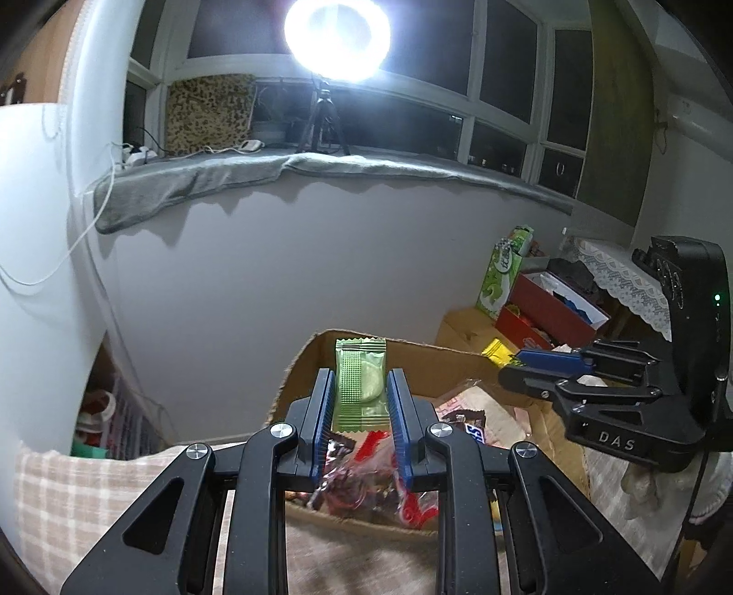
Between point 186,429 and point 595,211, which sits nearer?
point 186,429

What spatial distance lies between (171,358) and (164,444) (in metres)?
0.416

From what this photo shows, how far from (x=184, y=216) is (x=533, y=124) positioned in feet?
7.190

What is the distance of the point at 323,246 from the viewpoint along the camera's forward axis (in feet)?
1.944

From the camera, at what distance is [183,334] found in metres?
0.554

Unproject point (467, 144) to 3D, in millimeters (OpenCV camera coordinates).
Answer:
(620, -940, 1384)

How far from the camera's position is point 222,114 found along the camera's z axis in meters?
0.823

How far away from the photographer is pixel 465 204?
2.246ft

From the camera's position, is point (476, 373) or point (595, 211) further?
point (595, 211)

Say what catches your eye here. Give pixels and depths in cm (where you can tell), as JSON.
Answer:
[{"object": "green snack packet", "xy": [360, 383], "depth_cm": 12.1}, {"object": "grey-blanketed windowsill", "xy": [320, 169], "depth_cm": 49.9}, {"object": "ring light", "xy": [336, 39]}]

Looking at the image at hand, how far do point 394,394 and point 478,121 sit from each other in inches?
71.04

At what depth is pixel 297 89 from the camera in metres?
0.891

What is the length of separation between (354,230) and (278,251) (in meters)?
0.169

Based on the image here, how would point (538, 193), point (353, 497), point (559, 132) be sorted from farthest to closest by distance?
1. point (559, 132)
2. point (538, 193)
3. point (353, 497)

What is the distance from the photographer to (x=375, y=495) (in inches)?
5.58

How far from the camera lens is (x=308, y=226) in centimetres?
55.6

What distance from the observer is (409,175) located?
0.579 meters

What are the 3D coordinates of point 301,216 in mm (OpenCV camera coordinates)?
(-121, -177, 539)
